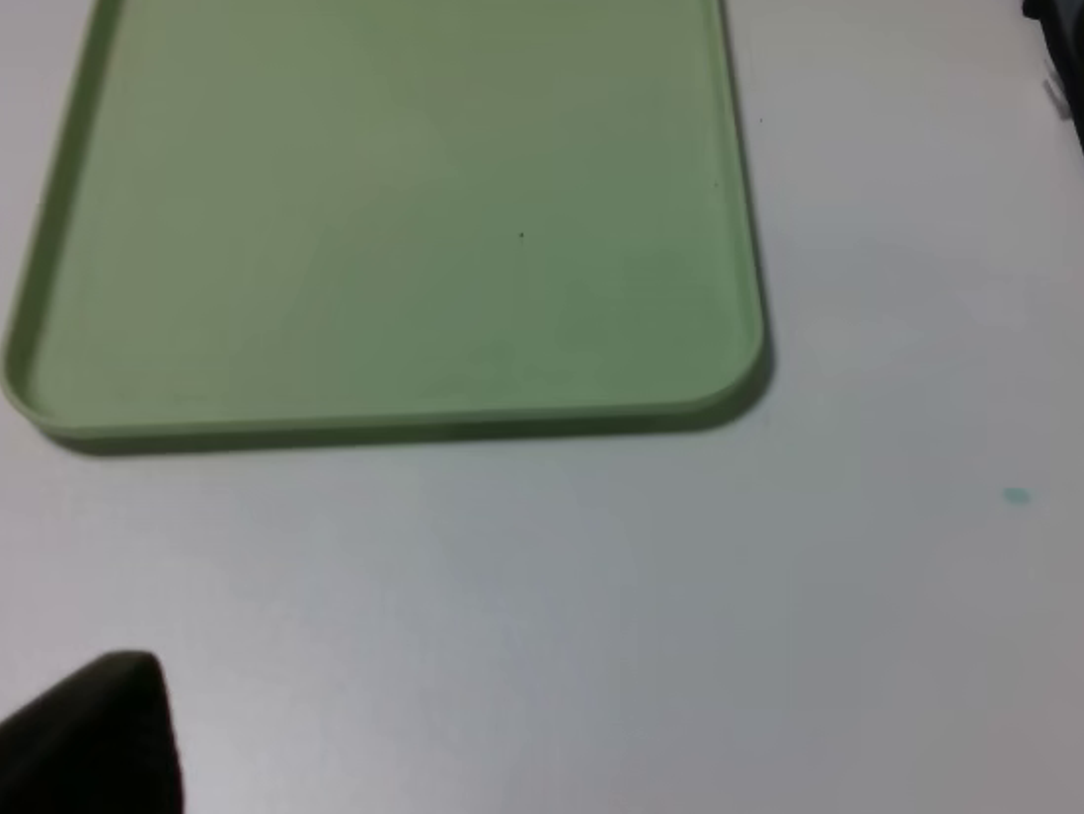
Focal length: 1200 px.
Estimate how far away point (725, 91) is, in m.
0.475
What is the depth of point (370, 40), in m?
0.500
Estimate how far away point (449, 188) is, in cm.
45.7
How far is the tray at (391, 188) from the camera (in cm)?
44.7
